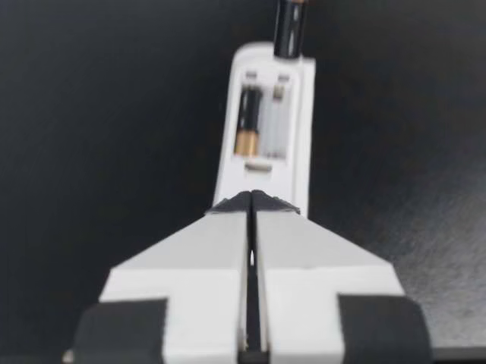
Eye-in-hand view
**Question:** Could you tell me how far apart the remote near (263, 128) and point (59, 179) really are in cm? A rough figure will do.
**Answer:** Just about 13 cm.

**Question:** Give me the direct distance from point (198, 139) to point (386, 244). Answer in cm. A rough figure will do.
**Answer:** Around 13 cm, point to point.

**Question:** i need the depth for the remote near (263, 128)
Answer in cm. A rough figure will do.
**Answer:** 29 cm from the camera.

